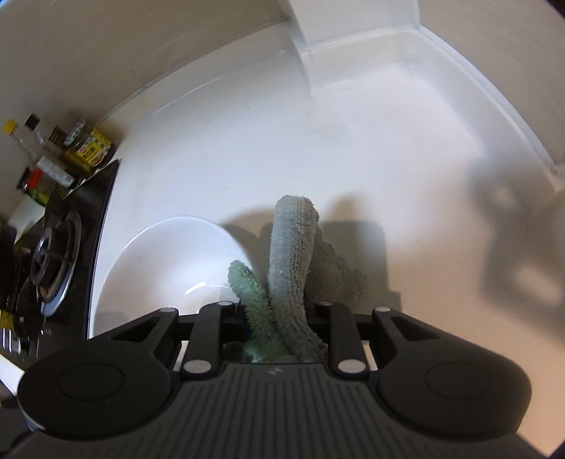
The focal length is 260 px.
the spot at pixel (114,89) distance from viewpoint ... 369 mm
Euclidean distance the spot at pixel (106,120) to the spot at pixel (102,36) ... 184 mm
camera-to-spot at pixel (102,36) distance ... 268 mm
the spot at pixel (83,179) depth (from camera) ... 448 mm
